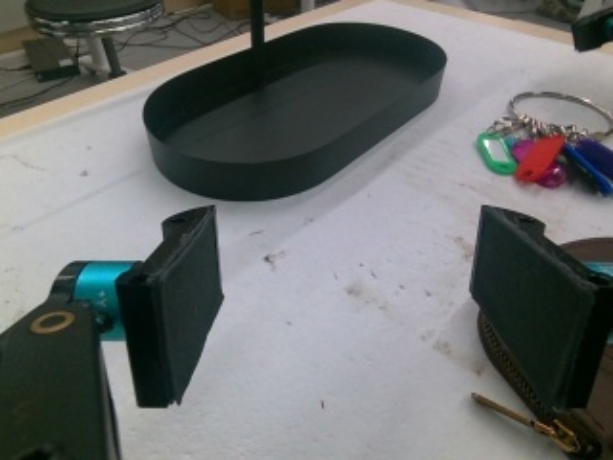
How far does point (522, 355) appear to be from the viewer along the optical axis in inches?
3.51

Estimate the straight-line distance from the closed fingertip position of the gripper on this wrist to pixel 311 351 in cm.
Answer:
9.4

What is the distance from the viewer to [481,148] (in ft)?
1.038

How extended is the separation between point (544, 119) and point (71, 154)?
387 millimetres

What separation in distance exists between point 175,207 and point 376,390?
16.5 centimetres

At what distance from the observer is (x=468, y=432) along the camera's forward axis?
16.7 centimetres

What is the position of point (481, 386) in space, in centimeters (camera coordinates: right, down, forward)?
(7.7, 6.9, 18.2)

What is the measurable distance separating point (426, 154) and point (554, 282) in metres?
0.250

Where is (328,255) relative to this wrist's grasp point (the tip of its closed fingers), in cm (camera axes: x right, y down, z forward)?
(0.2, 0.7, 12.4)

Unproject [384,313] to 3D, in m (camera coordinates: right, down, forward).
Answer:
(0.039, 0.042, 0.209)

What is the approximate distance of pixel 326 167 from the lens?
0.280 metres

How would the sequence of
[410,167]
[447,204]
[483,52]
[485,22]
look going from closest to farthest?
[447,204], [410,167], [483,52], [485,22]

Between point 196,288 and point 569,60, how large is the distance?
1.723ft

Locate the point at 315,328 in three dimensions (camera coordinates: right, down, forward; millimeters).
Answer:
(4, 48, 202)

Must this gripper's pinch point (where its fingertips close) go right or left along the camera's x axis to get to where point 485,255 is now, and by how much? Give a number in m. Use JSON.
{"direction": "right", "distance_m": 0.037}

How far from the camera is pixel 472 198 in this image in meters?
0.276

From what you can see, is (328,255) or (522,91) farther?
(522,91)

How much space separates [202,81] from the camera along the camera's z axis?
353 mm

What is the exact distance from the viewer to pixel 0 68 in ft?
6.235

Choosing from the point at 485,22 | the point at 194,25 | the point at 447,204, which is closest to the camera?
the point at 447,204

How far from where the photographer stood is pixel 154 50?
201.5 centimetres

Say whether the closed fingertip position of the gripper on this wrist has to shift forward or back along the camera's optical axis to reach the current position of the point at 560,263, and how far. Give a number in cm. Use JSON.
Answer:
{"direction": "back", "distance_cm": 3.6}

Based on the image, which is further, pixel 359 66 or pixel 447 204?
pixel 359 66

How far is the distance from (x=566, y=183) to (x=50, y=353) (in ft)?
1.060

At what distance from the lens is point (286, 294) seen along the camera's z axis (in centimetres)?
21.7

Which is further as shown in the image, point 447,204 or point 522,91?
point 522,91

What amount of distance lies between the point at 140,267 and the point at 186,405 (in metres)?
0.116
